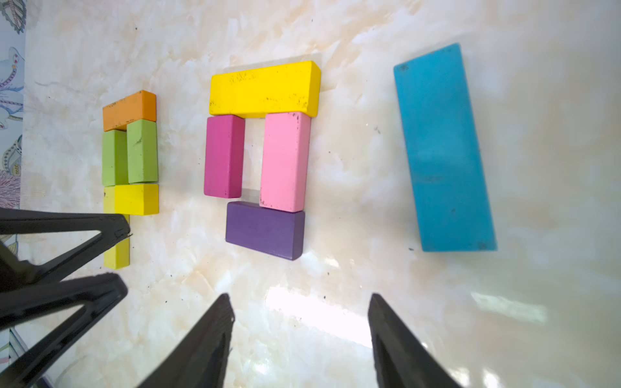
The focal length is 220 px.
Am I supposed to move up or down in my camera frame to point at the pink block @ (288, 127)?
up
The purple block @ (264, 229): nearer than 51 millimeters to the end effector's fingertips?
no
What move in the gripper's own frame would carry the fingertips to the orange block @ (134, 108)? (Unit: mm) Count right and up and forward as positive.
-182, +55, +177
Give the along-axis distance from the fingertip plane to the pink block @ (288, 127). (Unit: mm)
81
